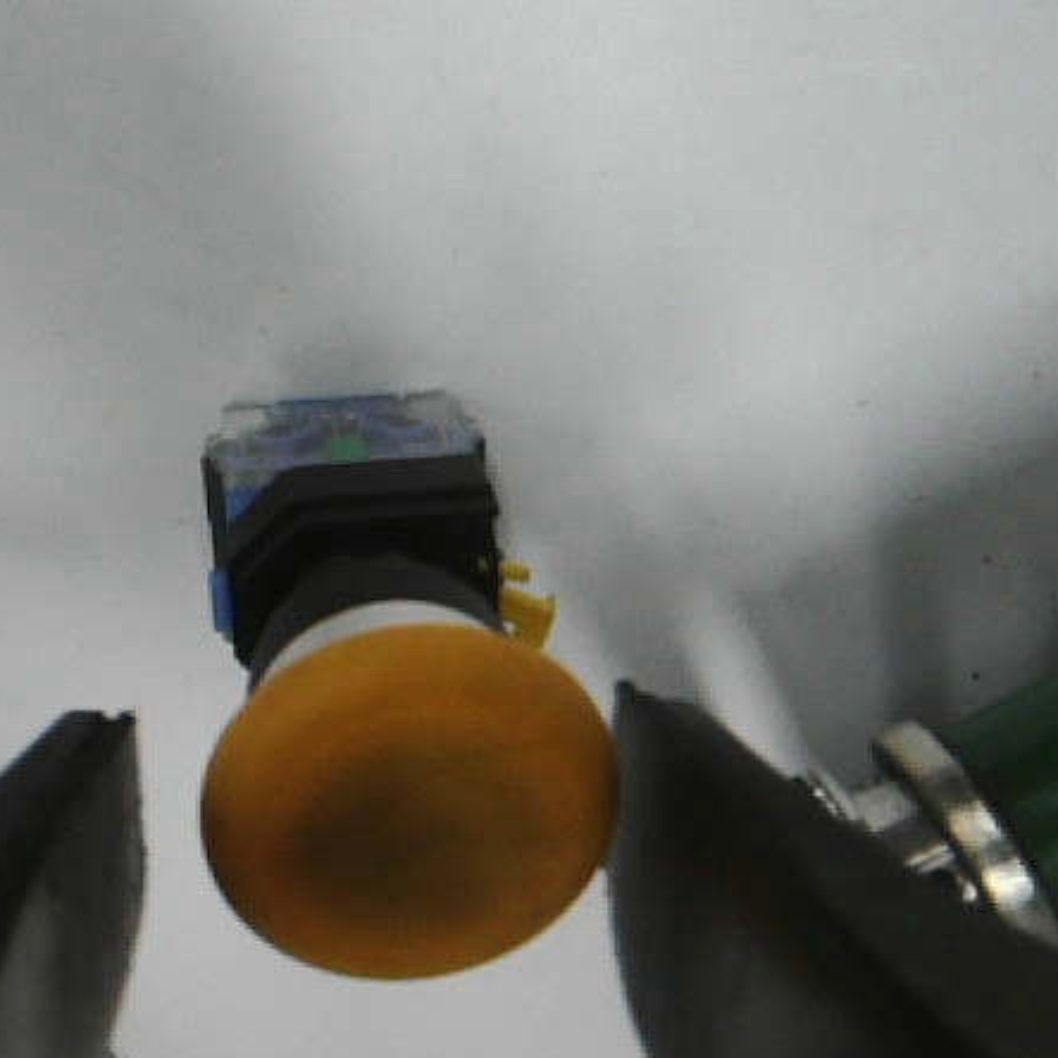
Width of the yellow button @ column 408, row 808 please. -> The yellow button @ column 408, row 808: about 0.038 m.
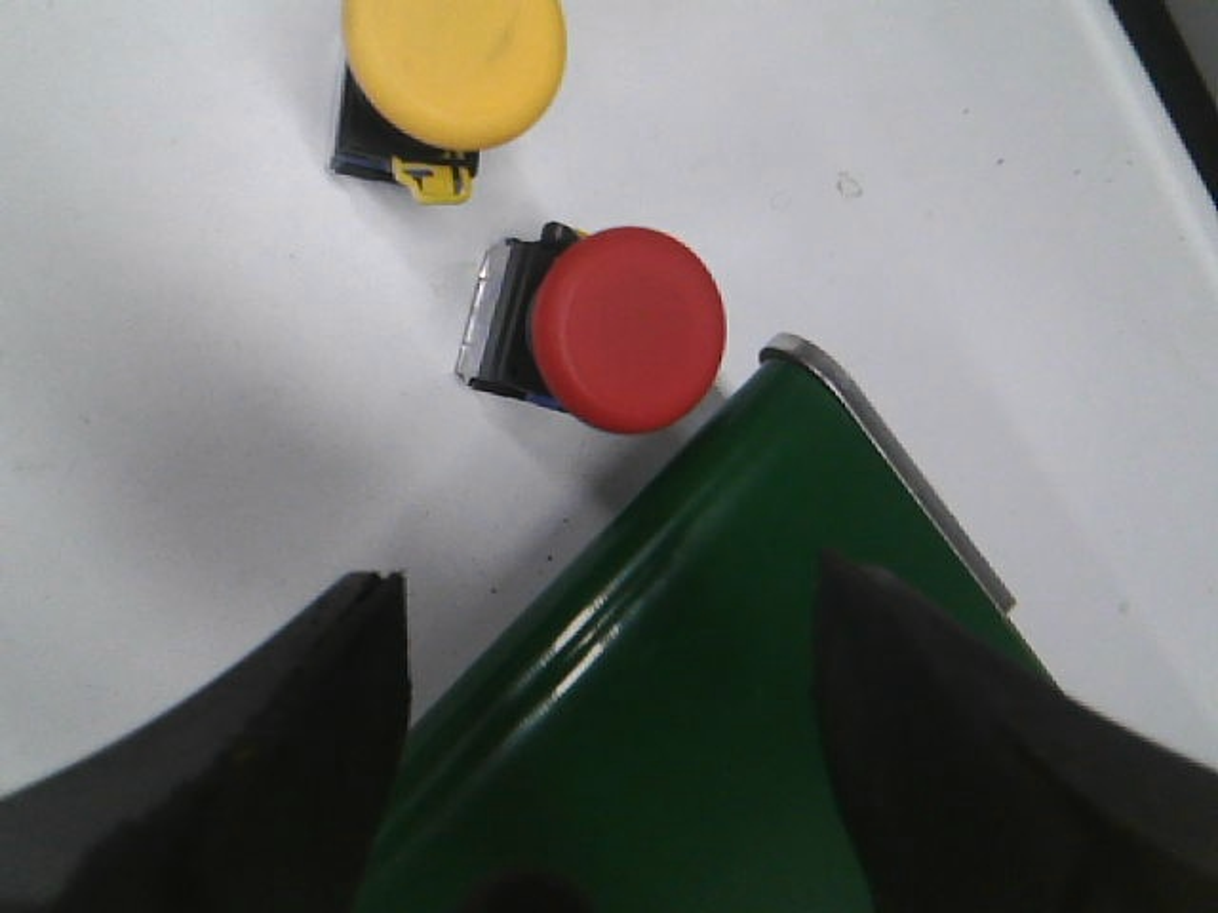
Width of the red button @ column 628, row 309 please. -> The red button @ column 628, row 309: about 0.037 m.
